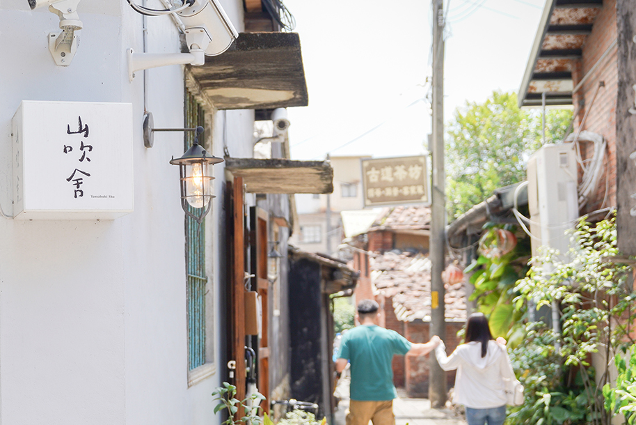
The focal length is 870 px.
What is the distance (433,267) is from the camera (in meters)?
16.8

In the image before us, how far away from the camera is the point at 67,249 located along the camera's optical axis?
3467mm

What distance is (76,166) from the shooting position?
10.6 feet

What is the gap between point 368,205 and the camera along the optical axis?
54.6 feet

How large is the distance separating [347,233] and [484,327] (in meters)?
28.2

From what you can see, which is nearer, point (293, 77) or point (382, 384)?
point (293, 77)

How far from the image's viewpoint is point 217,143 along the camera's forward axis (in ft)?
21.7

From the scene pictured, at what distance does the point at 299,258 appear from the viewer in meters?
15.2

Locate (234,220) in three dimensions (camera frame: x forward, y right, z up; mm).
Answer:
(5977, -580, -55)

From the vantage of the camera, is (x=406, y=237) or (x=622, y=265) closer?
(x=622, y=265)

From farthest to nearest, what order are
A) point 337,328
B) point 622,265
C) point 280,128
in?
point 337,328 → point 280,128 → point 622,265

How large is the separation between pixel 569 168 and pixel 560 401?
2.73 metres

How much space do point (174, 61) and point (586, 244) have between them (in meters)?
6.88

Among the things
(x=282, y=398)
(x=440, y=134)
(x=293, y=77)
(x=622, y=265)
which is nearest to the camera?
(x=293, y=77)

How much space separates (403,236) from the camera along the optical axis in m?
28.6

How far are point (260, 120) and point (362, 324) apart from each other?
4154 millimetres

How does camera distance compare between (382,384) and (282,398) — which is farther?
(282,398)

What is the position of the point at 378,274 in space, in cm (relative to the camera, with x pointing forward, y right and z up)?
(2680, 182, -189)

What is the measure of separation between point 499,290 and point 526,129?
52.7 ft

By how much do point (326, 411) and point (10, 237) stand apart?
12.2 meters

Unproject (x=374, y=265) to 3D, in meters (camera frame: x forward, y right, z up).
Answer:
(27.82, 1.76, -1.70)

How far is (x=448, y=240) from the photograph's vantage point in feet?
54.6

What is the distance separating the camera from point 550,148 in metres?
10.6
